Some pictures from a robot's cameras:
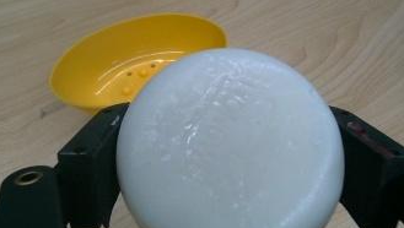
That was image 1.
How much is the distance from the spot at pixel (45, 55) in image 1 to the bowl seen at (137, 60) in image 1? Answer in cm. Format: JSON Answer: {"estimate_cm": 10.0}
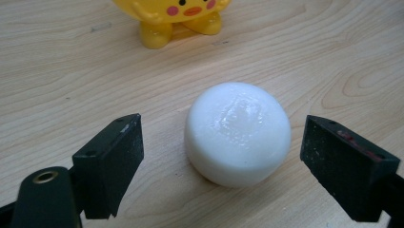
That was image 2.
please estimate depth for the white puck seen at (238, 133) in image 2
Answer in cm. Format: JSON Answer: {"estimate_cm": 11.6}
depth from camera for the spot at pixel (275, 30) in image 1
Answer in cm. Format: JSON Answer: {"estimate_cm": 29.5}
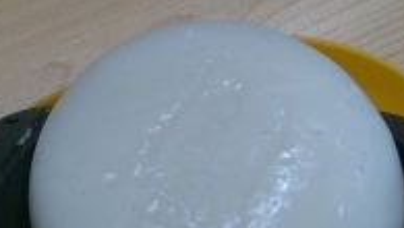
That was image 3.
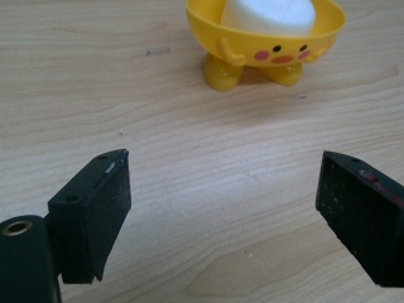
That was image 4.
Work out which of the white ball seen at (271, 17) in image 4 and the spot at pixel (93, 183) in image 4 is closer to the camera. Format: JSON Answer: {"estimate": "spot at pixel (93, 183) in image 4"}
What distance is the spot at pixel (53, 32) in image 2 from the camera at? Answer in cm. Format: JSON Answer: {"estimate_cm": 20.6}
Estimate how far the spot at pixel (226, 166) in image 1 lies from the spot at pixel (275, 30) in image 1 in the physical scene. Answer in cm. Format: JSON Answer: {"estimate_cm": 26.1}
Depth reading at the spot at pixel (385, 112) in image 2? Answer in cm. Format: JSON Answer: {"estimate_cm": 18.2}
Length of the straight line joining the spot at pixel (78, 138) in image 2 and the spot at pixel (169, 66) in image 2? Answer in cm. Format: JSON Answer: {"estimate_cm": 9.6}
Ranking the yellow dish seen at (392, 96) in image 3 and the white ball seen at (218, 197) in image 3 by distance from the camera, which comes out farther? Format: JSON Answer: {"estimate": "yellow dish"}
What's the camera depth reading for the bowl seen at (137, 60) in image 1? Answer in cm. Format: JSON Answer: {"estimate_cm": 21.5}
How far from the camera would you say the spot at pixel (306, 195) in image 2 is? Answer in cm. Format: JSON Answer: {"estimate_cm": 13.7}
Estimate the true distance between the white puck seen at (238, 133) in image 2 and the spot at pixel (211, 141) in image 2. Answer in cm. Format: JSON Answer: {"estimate_cm": 1.6}
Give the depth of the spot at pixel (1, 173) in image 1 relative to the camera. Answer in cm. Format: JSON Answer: {"estimate_cm": 18.6}
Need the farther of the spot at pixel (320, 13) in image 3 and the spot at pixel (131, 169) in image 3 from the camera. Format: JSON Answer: {"estimate": "spot at pixel (320, 13) in image 3"}
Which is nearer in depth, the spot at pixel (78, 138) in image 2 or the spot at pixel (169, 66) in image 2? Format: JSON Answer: {"estimate": "spot at pixel (78, 138) in image 2"}
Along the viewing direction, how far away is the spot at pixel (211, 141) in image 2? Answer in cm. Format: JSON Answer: {"estimate_cm": 11.3}
